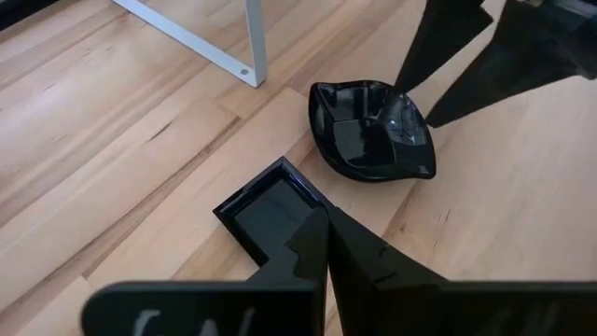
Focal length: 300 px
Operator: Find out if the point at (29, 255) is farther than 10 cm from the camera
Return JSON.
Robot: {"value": true}
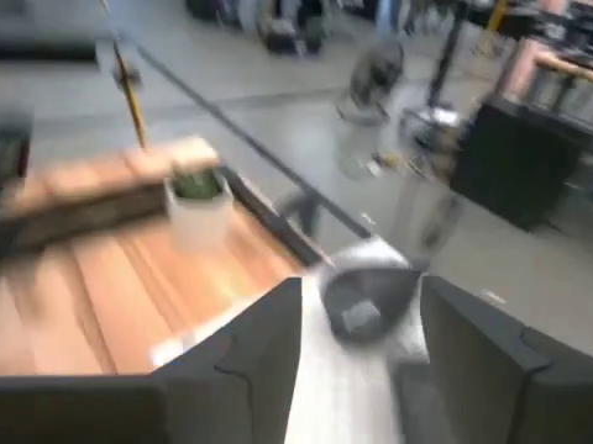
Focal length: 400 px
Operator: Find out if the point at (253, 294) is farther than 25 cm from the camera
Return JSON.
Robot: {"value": true}
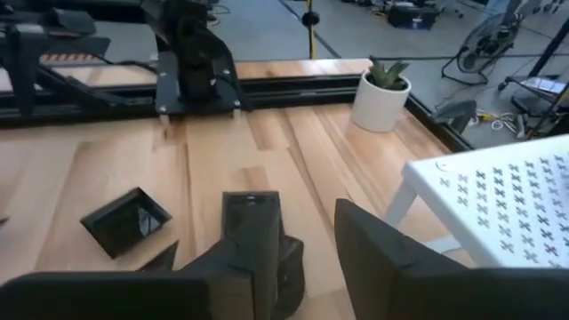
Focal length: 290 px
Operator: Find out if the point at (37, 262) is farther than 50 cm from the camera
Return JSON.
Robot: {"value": false}
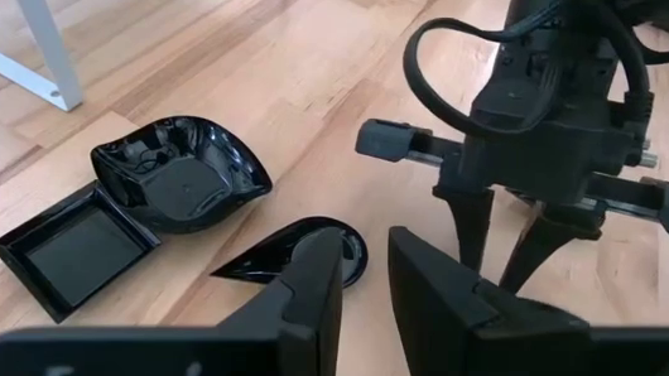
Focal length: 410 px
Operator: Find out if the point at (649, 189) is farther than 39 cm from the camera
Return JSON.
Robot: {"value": false}
